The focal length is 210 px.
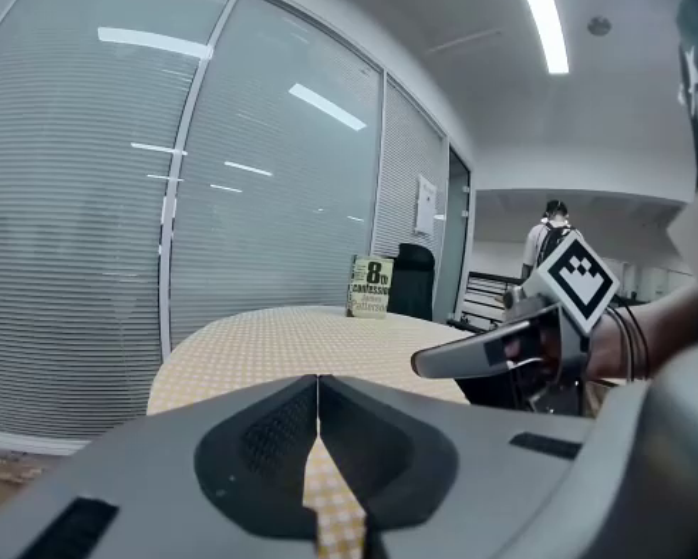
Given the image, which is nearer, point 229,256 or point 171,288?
point 171,288

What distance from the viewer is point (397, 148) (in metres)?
1.411

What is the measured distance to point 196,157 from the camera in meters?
0.602

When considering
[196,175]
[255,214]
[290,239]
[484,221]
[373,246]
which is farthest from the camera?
[484,221]

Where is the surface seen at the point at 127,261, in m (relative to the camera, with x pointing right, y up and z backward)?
(-0.750, 0.060, -0.499)

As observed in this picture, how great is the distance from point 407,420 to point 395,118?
181.0 centimetres

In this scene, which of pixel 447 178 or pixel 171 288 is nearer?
pixel 171 288

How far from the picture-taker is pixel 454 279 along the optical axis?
9.188 ft

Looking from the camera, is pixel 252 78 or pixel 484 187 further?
pixel 484 187

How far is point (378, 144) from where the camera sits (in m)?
1.272

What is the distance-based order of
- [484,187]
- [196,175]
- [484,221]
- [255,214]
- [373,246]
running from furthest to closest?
1. [484,221]
2. [484,187]
3. [373,246]
4. [255,214]
5. [196,175]

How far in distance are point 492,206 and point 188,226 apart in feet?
11.988

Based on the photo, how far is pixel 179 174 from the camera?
57.2 cm

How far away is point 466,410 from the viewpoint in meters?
0.073

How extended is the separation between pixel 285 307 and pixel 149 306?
1.746 feet

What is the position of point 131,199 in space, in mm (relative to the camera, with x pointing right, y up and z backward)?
(-721, 272, -473)

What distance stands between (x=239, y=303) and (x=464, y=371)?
87.2 centimetres

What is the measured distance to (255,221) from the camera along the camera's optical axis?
0.820 meters

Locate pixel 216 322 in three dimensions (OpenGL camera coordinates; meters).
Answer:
(-0.397, -0.135, -0.569)

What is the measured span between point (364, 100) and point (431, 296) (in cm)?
140.4

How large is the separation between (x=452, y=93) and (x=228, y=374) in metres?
3.530

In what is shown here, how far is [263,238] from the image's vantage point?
2.824 ft

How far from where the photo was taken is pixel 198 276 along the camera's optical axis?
0.694 metres
